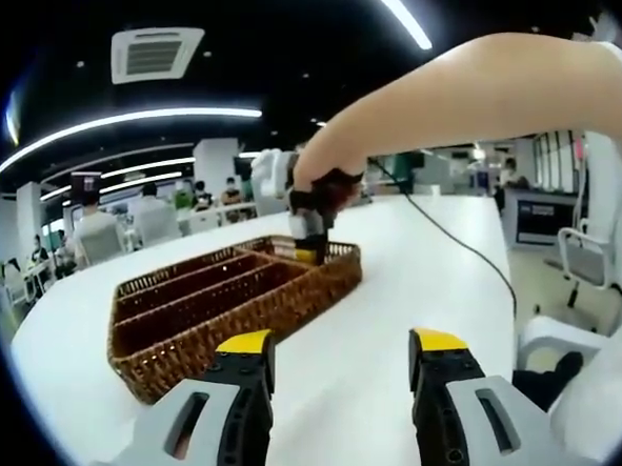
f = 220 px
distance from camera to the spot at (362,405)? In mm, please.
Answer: Roughly 119 millimeters
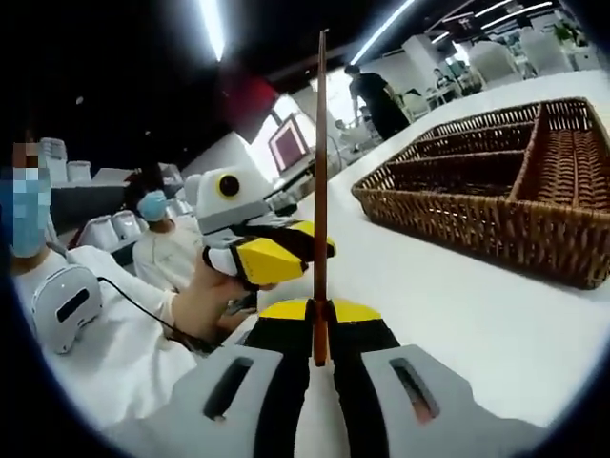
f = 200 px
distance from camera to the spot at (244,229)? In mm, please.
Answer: Roughly 200 millimeters
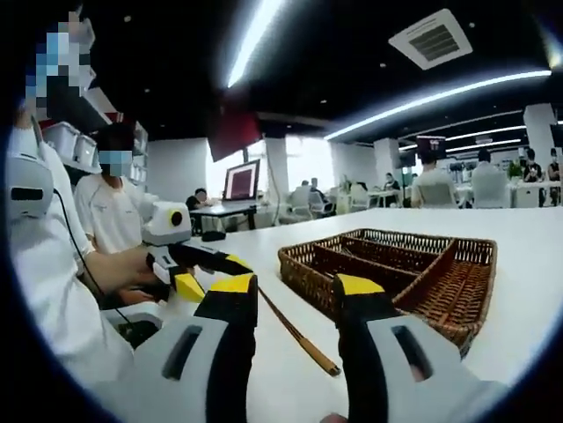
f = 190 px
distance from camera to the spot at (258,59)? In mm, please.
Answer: Roughly 2151 millimeters
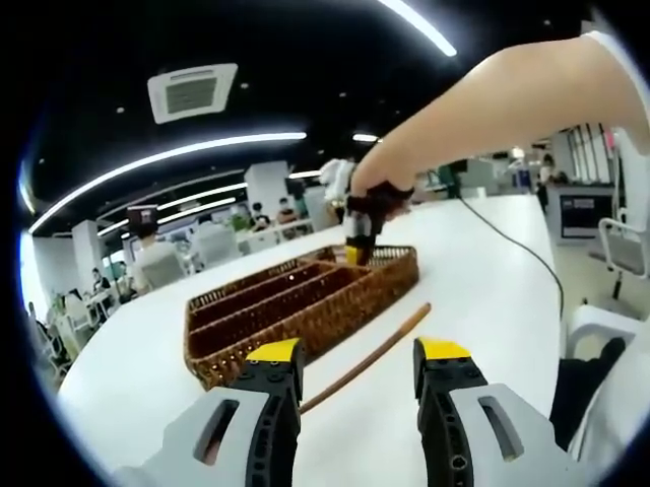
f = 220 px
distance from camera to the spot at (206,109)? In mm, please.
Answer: Roughly 1589 millimeters
